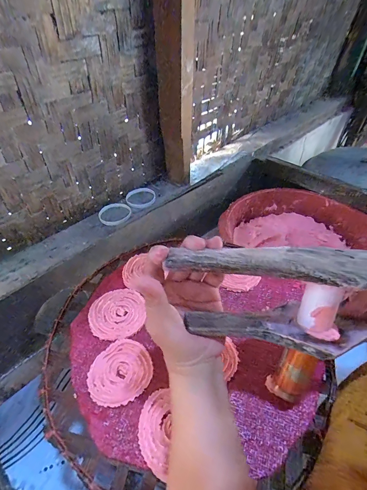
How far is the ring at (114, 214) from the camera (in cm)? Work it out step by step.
Edges: (97, 214), (131, 214)
True span: about 9.4 cm
Span in pixels = 131 - 97 = 34 px
Focal length: about 260 px
Depth = focal length * true span / span in pixels = 260 * 9.4 / 34 = 71.9 cm
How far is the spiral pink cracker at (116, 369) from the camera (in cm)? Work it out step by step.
Edges: (119, 340), (119, 406)
True span: about 8.5 cm
Span in pixels = 406 - 340 = 66 px
Depth = focal length * true span / span in pixels = 260 * 8.5 / 66 = 33.5 cm
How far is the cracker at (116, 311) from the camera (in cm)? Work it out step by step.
Edges: (87, 315), (145, 315)
True span: about 8.8 cm
Span in pixels = 145 - 87 = 58 px
Depth = focal length * true span / span in pixels = 260 * 8.8 / 58 = 39.4 cm
